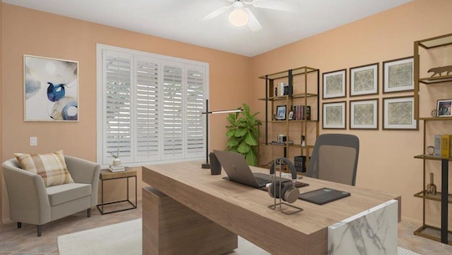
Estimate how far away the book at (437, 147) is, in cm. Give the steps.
Opposite edges: (437, 134), (437, 157)
True span ≈ 25.5 cm
Span in pixels = 157 − 134 = 23 px
Focal length ≈ 260 px
Depth = focal length × true span / span in pixels = 260 × 25.5 / 23 = 288.3 cm
